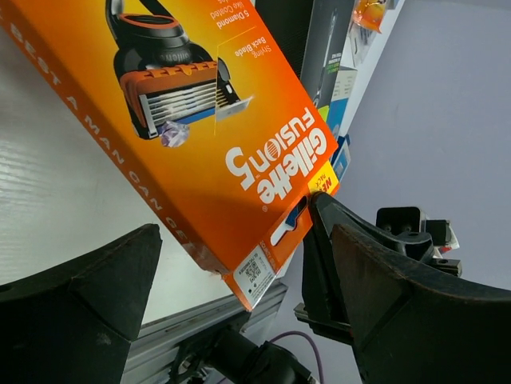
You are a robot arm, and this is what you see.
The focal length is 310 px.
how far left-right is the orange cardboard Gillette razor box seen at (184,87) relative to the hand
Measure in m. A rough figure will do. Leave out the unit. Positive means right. -0.02
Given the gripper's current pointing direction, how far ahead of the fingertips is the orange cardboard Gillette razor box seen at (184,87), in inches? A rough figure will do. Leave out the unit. 1
